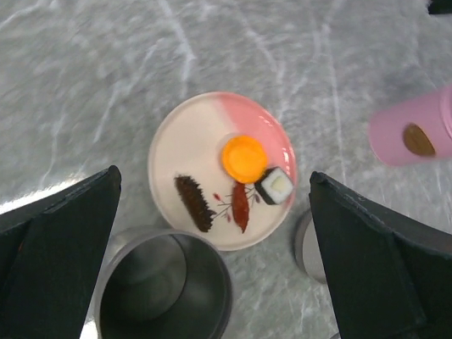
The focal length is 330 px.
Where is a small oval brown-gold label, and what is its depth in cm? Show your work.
Location: (417, 142)
Edge pixels: (406, 126), (426, 156)
Apparent span = √((426 - 406)² + (156 - 126)²) = 36 px
Real span ≈ 5.2 cm
Distance from the camera = focal length × real span / apparent span = 330 × 5.2 / 36 = 47.7 cm
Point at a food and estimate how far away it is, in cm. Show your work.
Location: (189, 191)
Edge pixels: (180, 175), (210, 227)
Apparent span = √((210 - 180)² + (227 - 175)²) = 60 px
Real span ≈ 7.2 cm
Distance from the camera = focal length × real span / apparent span = 330 × 7.2 / 60 = 39.6 cm
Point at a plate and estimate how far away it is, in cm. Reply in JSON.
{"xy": [191, 136], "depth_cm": 43.6}
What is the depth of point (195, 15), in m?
0.489
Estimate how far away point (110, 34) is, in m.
0.435
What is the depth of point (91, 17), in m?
0.430
